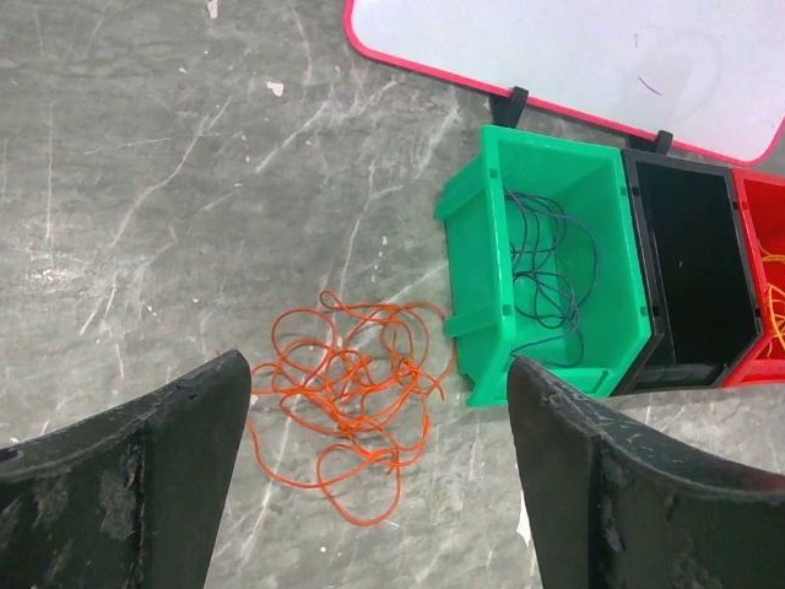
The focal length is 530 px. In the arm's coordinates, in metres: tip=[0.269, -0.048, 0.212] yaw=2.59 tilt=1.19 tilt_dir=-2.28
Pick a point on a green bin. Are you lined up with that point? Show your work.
Green bin: at (563, 171)
Going straight down, the gripper lands at: (265, 406)
Error right in the image ≈ 0.196 m
Error up in the image ≈ 0.177 m
Image right, in the arm's axes = (cos(yaw), sin(yaw)) = (cos(2.59), sin(2.59)) = (-0.852, 0.524)
Image up, in the arm's axes = (-sin(yaw), cos(yaw)) = (-0.524, -0.852)
Move = error right * image right + error up * image up = 0.196 * (-0.852, 0.524) + 0.177 * (-0.524, -0.852) = (-0.260, -0.048) m
Goal = tip + move = (0.269, -0.048) + (-0.260, -0.048) = (0.009, -0.096) m
Length of the move = sqrt((-0.260)^2 + (-0.048)^2) = 0.264 m
Lined up (within 0.02 m)? 0.264 >= 0.02, so no
